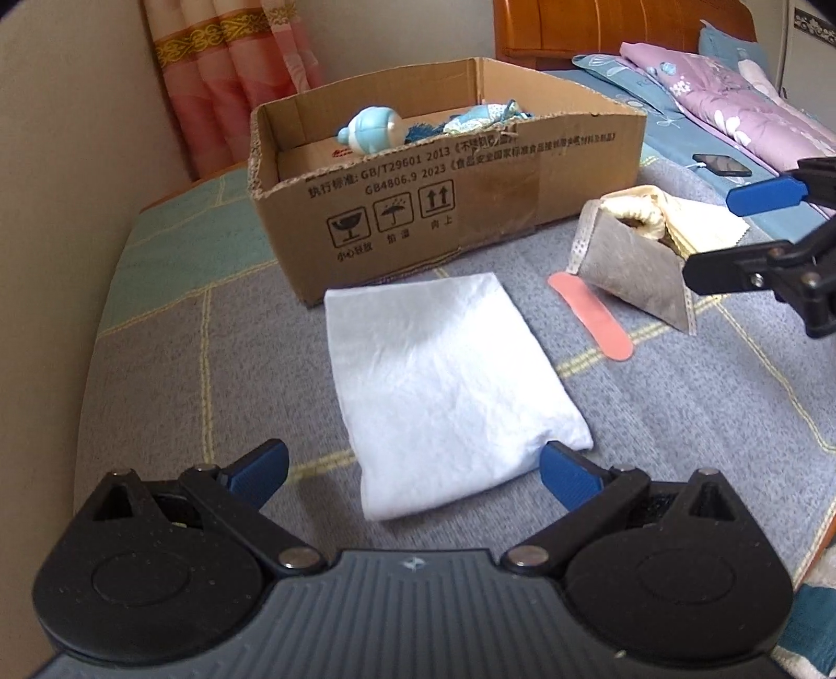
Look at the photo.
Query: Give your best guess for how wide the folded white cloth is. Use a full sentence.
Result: The width across the folded white cloth works out to 9.8 cm.
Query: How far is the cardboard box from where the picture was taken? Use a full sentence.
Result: The cardboard box lies at roughly 20.8 cm from the camera.
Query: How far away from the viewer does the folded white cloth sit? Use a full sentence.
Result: The folded white cloth lies at roughly 17.1 cm from the camera.
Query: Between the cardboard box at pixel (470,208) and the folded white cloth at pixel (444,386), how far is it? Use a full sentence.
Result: From the folded white cloth to the cardboard box it is 10.4 cm.
